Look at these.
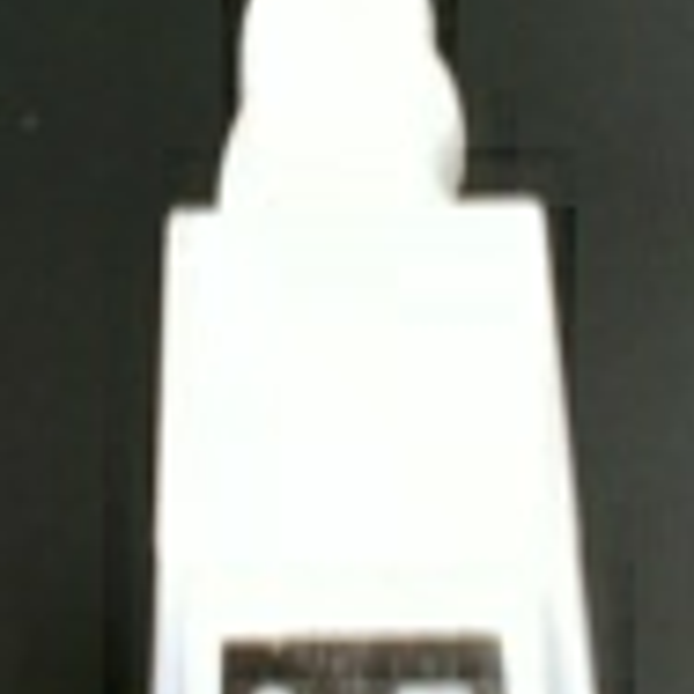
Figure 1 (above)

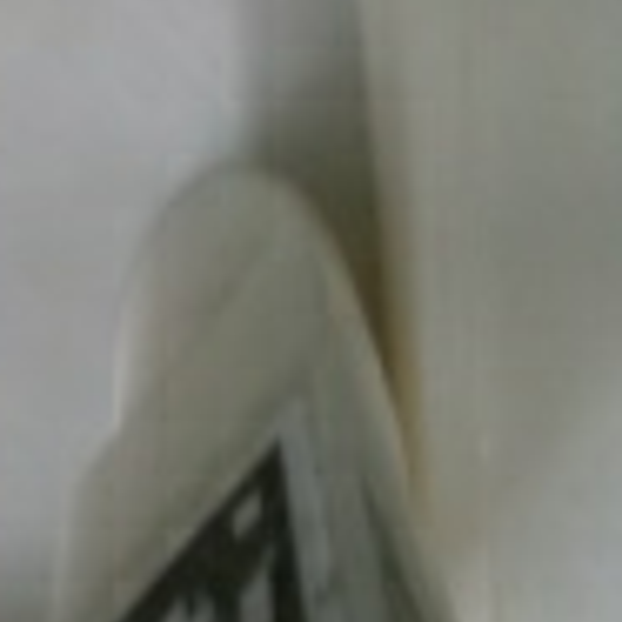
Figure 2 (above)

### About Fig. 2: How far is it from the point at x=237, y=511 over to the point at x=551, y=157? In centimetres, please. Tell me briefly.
Approximately 4.4 cm.

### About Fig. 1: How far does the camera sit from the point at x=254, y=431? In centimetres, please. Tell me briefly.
Close to 7.4 cm.

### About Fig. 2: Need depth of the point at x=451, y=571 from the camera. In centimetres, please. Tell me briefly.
12.3 cm or so.

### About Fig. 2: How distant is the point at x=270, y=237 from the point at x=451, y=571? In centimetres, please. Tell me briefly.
Roughly 3.0 cm.

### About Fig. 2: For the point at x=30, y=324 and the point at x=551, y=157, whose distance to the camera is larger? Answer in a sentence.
The point at x=30, y=324 is the farther one.

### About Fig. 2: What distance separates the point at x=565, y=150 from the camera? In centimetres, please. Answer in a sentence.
The point at x=565, y=150 sits about 11.4 cm away.

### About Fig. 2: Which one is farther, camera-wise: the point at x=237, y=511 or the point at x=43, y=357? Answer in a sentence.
I think the point at x=43, y=357.

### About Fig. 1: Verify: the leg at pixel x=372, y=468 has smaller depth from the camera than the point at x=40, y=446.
yes

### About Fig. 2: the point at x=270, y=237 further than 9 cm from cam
yes

